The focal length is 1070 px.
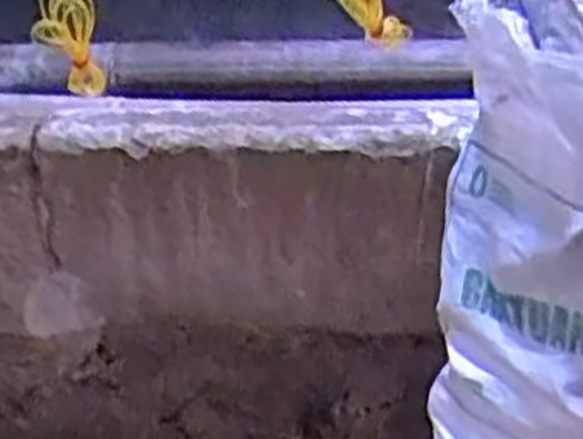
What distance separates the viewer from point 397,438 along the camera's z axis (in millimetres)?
1032

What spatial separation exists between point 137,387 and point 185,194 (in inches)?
8.17

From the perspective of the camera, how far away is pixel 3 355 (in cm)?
99.4

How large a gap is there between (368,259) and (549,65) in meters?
0.30

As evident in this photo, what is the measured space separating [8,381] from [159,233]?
0.21 metres

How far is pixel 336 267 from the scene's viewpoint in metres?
0.96

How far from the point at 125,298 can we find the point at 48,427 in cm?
16.3

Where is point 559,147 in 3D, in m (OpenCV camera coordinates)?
(0.177, -0.047, 0.719)

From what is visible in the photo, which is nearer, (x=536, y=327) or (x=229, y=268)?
(x=536, y=327)

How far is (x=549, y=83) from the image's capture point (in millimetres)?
707

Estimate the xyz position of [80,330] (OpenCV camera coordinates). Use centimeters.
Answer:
(-19.6, 10.3, 98.4)

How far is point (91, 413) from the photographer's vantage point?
3.345 feet

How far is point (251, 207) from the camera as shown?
93.5 cm

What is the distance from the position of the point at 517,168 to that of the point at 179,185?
305 millimetres

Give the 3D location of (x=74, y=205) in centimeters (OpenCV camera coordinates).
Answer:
(-18.9, -1.2, 93.0)

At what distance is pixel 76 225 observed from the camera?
939 mm

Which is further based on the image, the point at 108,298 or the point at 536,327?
the point at 108,298

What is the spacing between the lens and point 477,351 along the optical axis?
83.5 centimetres

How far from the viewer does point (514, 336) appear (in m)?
0.81

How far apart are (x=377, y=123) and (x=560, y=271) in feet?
0.82
